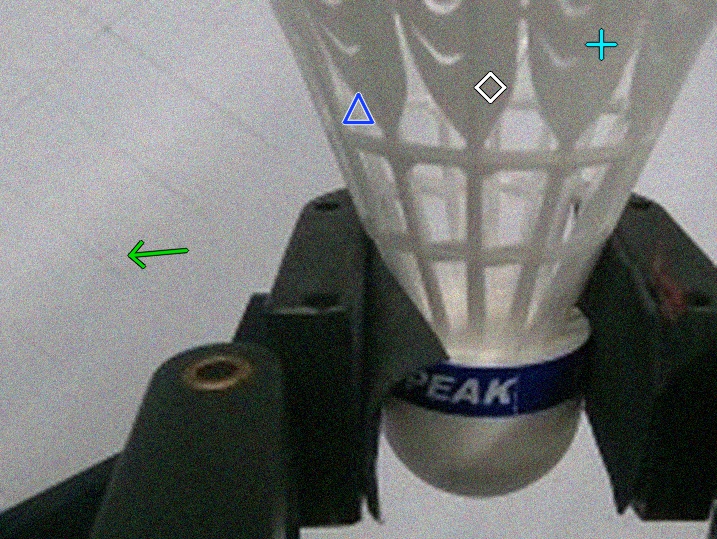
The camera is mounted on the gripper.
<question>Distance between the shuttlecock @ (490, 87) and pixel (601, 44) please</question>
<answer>1.0 cm</answer>
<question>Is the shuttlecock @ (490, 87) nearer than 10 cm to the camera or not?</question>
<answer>yes</answer>
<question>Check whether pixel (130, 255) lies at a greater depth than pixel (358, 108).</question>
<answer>yes</answer>
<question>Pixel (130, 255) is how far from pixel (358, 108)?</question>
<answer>17.9 cm</answer>
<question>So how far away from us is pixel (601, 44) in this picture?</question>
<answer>6.5 cm</answer>
